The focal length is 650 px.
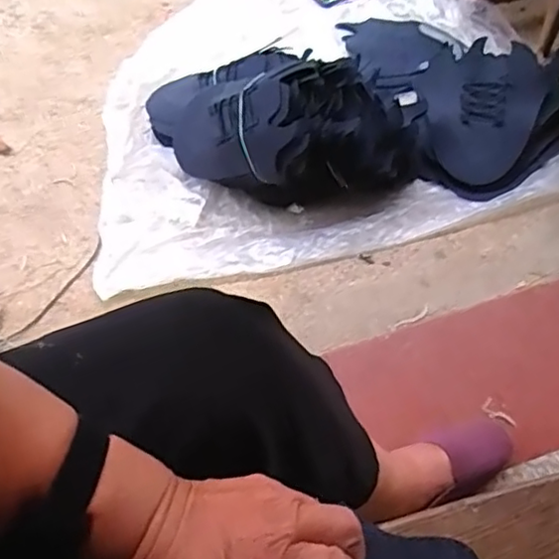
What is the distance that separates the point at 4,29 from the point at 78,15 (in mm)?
151

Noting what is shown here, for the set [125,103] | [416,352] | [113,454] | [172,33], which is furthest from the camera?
[172,33]

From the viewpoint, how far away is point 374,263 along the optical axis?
96.9 cm

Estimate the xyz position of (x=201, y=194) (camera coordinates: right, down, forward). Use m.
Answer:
(-0.125, -0.137, 1.036)

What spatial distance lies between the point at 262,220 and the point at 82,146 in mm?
363

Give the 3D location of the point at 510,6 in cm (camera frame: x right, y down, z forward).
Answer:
(48.1, -56.8, 134.6)

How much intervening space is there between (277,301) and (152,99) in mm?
466

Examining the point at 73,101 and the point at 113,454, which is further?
the point at 73,101

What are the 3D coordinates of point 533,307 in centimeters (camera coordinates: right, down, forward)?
(35.6, 3.9, 91.0)

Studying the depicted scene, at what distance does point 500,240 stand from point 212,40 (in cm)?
67.5

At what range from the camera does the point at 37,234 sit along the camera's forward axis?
100.4 centimetres

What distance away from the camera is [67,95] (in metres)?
1.188

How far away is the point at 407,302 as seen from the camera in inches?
36.40

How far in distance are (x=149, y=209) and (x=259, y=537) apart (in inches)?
29.95

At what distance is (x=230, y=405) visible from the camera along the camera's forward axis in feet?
1.479

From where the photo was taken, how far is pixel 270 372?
0.476 m

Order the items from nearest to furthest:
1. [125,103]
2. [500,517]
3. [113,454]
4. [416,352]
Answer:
[113,454]
[500,517]
[416,352]
[125,103]

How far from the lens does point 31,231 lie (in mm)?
1010

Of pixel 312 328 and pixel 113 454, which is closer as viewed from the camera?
pixel 113 454

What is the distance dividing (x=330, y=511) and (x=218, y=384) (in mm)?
132

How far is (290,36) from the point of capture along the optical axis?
51.00 inches

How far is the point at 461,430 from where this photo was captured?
32.53 inches

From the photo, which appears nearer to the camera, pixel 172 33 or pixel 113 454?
pixel 113 454
